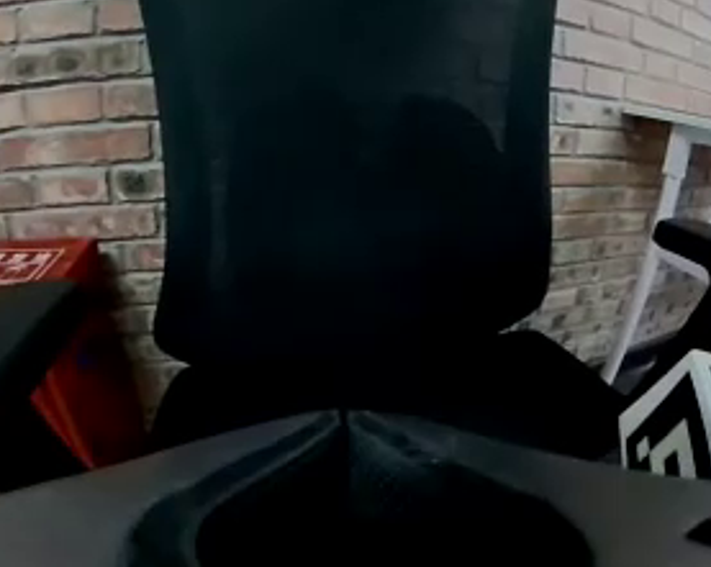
how far the point at 594,155 from the point at 65,83
A. 2305 millimeters
B. 596 millimeters
C. 935 millimeters
D. 1468 millimeters
C
What's the depth of the point at 648,201 in this frame?
A. 428 millimeters
B. 802 millimeters
B
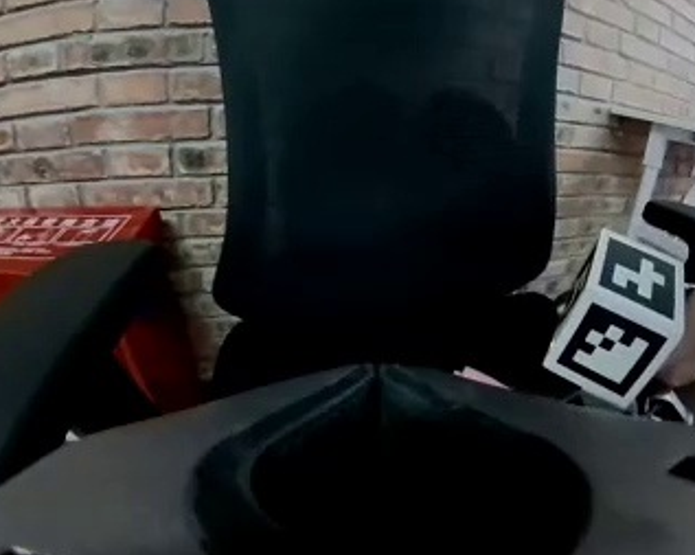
how far the point at 597,112 from the point at 658,238
A. 325 millimeters
B. 505 millimeters
A
What's the depth of the point at 479,53 in this frame?
A. 556 millimeters
B. 351 millimeters
B
